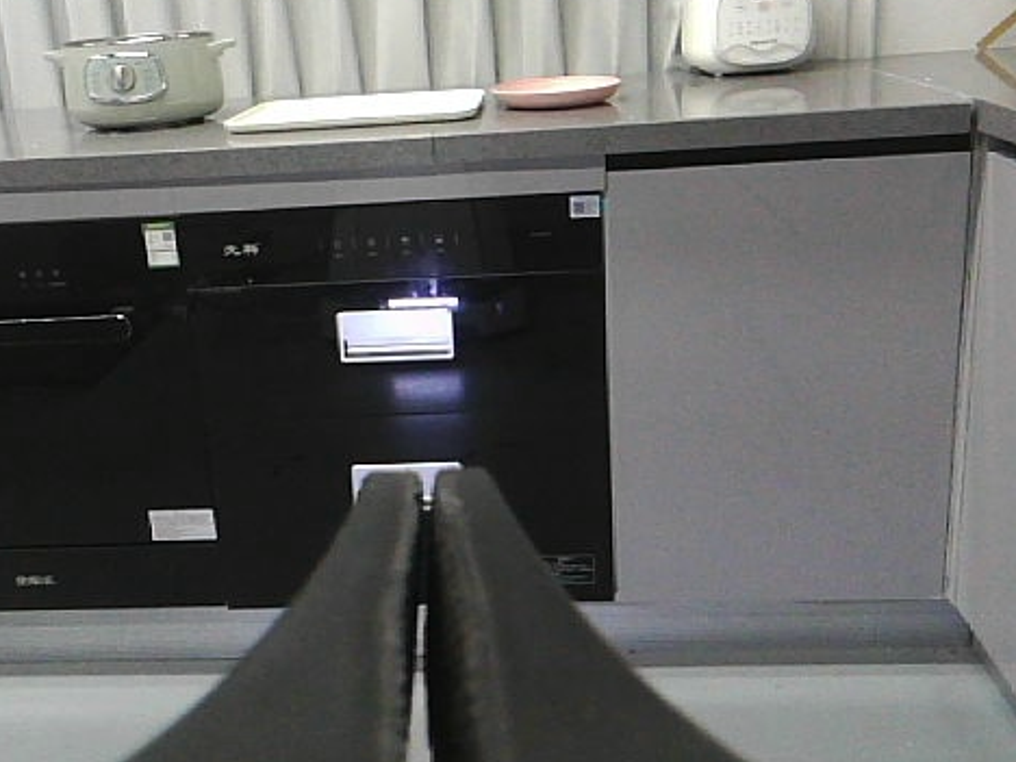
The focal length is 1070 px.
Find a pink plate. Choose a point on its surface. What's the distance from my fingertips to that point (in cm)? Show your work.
Where the fingertips would meet: at (427, 549), depth ≈ 12.0 cm
Pink plate: at (539, 92), depth ≈ 167.7 cm
Forward = object depth − fingertip depth = 167.7 − 12.0 = 155.7 cm
Right of the fingertips ≈ 17.5 cm
Down from the fingertips ≈ -32.7 cm
Total distance = √(forward² + right² + down²) = √(155.7² + 17.5² + (-32.7)²) = 160.1 cm
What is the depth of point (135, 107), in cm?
163.8
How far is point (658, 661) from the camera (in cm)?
164.5
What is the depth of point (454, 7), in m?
2.006
